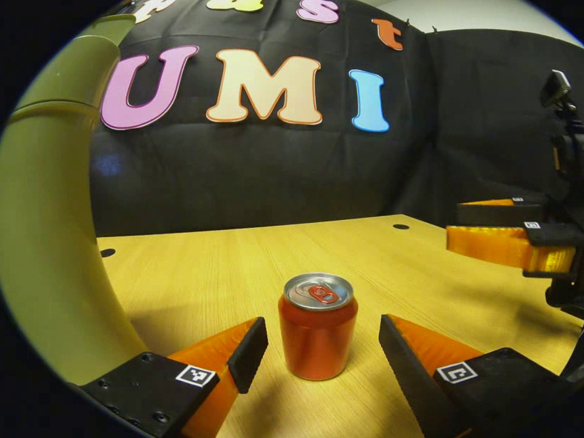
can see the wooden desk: True
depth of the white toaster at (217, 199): Not in this picture
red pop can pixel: (317, 327)
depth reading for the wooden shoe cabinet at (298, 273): Not visible
